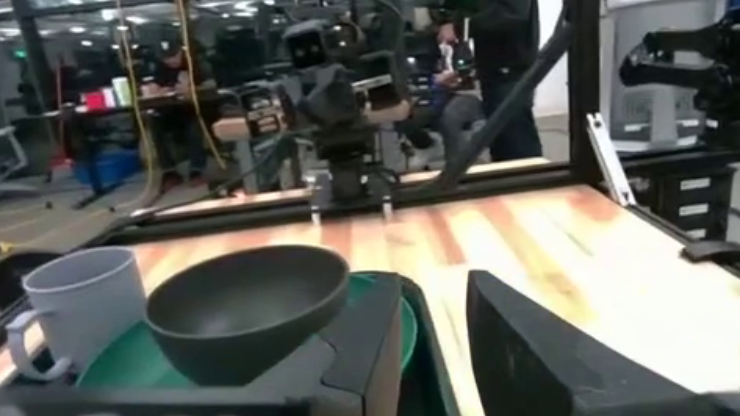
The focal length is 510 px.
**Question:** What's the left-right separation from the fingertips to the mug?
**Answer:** left: 10.4 inches

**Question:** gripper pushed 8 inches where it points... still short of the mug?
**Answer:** yes

